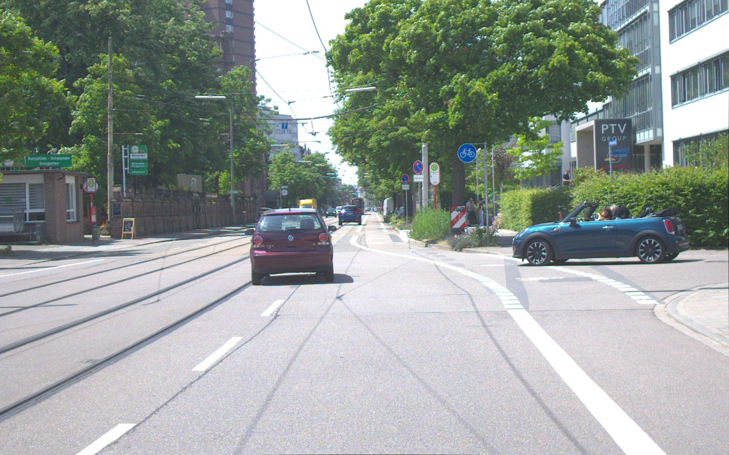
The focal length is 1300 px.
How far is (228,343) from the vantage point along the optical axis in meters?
14.9

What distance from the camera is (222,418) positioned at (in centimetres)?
961

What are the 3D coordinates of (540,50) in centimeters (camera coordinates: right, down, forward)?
(567, -542, 4126)

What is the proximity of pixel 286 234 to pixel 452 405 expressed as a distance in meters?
14.7

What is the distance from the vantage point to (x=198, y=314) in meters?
19.3

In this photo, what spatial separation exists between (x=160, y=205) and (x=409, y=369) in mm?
67792

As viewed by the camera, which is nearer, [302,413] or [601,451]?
[601,451]

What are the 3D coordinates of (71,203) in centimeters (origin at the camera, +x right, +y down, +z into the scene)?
(-1362, -91, 6111)

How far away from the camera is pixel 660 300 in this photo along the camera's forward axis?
19564 mm

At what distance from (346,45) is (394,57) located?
14.1 feet

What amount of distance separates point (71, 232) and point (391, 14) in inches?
912

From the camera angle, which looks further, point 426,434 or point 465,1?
point 465,1

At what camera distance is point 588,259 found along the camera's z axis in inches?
1121

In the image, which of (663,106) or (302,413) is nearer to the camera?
(302,413)

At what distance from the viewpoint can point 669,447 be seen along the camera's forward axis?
8488 millimetres

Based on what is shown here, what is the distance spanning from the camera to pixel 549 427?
364 inches

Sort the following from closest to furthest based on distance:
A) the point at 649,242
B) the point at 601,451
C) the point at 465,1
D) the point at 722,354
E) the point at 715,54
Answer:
the point at 601,451 → the point at 722,354 → the point at 649,242 → the point at 465,1 → the point at 715,54

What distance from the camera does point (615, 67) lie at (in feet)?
144

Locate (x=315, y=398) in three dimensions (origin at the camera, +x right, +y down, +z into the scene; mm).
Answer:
(-385, 1437, 10692)

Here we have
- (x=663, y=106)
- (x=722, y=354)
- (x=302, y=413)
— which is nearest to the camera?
(x=302, y=413)

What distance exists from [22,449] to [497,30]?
35187 mm

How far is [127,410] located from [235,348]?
447 cm

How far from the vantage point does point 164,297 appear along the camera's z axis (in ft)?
76.6
